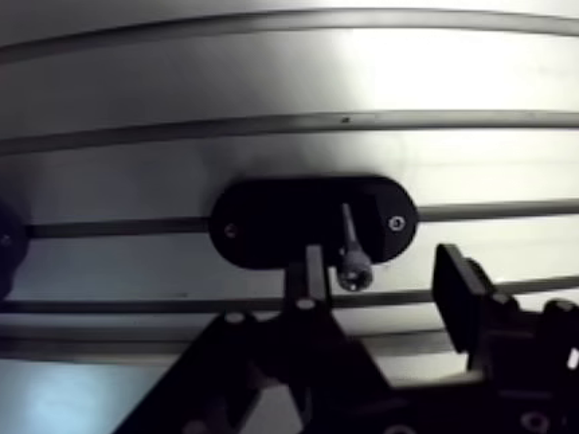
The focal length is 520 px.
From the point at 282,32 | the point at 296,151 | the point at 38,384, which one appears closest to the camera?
the point at 282,32

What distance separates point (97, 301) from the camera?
0.928 feet

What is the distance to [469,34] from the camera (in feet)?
0.74

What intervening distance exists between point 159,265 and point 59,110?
9.8cm

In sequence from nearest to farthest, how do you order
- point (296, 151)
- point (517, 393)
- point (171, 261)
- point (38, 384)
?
point (517, 393)
point (296, 151)
point (171, 261)
point (38, 384)

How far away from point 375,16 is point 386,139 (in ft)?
0.20

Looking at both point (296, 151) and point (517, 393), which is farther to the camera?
point (296, 151)

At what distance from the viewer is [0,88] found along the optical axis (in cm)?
23.5

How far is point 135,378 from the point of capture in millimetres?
290

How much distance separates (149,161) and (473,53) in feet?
0.55

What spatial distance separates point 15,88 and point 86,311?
0.447 feet

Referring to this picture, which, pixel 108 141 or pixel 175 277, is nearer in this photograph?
pixel 108 141

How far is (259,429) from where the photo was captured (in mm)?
305

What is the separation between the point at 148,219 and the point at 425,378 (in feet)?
0.60

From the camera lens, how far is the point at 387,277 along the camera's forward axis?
0.906 ft

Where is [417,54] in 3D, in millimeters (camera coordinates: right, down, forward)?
(60, -77, 231)

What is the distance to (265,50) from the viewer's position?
23.1 cm

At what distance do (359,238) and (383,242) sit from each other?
1.3 centimetres

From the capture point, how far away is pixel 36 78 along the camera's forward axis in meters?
0.23

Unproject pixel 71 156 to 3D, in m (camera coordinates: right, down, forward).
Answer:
(-0.113, -0.031, 0.250)

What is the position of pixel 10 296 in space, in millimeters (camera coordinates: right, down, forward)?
(-172, 49, 282)

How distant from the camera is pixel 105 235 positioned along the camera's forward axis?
10.59 inches

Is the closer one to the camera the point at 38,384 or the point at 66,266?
the point at 66,266
